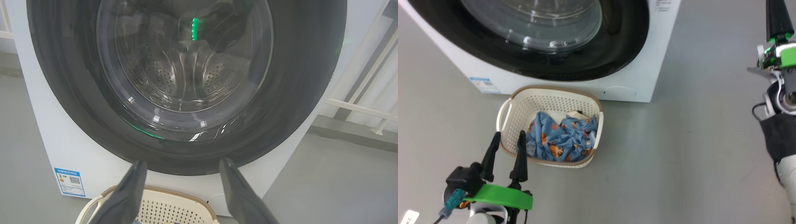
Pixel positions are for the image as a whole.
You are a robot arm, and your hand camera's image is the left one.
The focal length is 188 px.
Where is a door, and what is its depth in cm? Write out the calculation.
Location: (60, 75)
Opposite edges: (50, 88), (325, 88)
Size in pixels = 325 - 50 = 275 px
Actual size ~ 46.1 cm
Depth = focal length * actual size / size in pixels = 188 * 46.1 / 275 = 31.5 cm
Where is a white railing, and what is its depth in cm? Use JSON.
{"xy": [362, 105], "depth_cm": 123.5}
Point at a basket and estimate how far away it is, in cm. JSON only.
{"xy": [173, 207], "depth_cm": 50.5}
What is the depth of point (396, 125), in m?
1.22
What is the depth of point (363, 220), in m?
0.69
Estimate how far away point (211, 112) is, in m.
0.41
